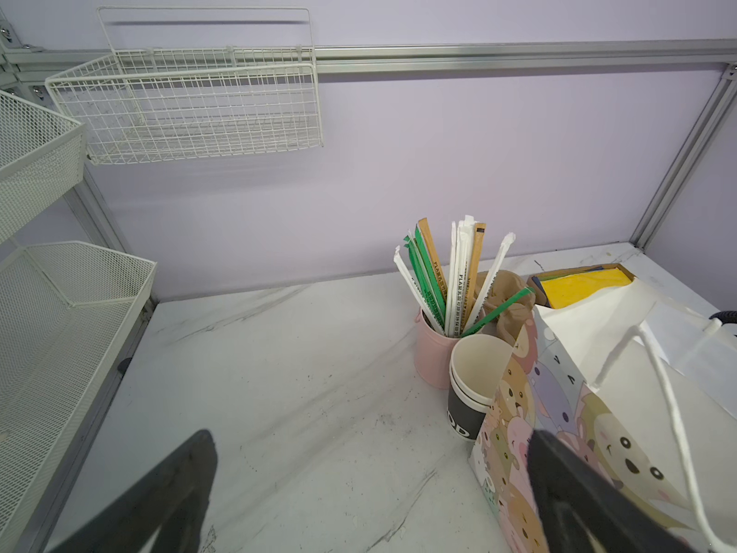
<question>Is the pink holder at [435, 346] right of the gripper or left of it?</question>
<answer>right</answer>
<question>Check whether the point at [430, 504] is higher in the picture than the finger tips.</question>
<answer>no</answer>
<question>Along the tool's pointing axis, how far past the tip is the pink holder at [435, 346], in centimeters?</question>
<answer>28.6 cm</answer>
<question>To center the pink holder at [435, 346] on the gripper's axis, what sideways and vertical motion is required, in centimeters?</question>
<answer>8.2 cm to the right, 19.8 cm down</answer>
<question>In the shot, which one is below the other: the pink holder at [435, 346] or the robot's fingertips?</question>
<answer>the robot's fingertips</answer>
